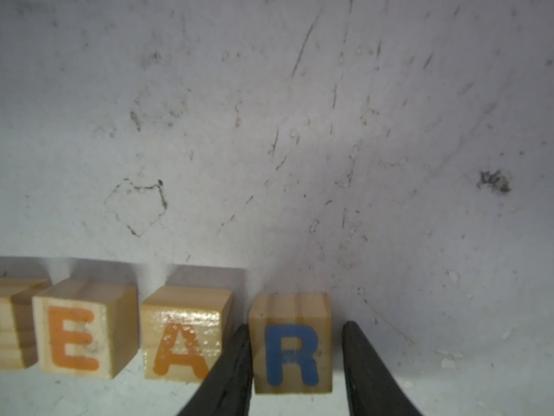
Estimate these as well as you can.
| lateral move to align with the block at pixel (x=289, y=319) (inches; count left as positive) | 0.1 |
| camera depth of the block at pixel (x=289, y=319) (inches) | 3.2 |
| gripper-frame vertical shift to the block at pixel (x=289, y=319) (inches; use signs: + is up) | 0.7 |
